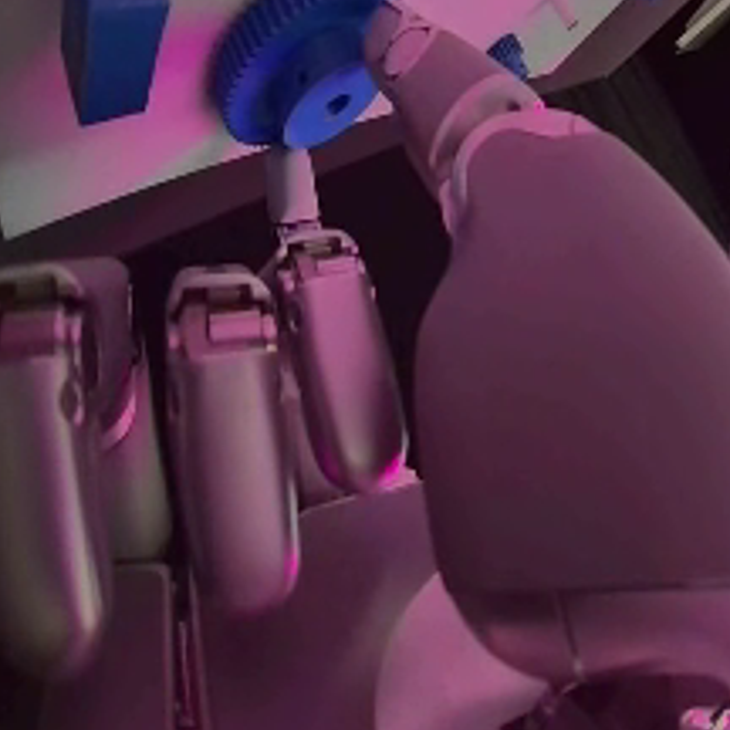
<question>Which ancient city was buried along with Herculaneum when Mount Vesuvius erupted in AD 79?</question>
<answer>Pompeii</answer>
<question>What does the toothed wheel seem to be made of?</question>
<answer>Blue plastic</answer>
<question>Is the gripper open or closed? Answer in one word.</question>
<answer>Closed</answer>
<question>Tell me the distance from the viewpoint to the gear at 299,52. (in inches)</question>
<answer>4.0 inches</answer>
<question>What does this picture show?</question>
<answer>A robotic hand under pinkish light holds a blue toothed wheel between its thumb and a finger, near a pale surface with a blue block on it.</answer>
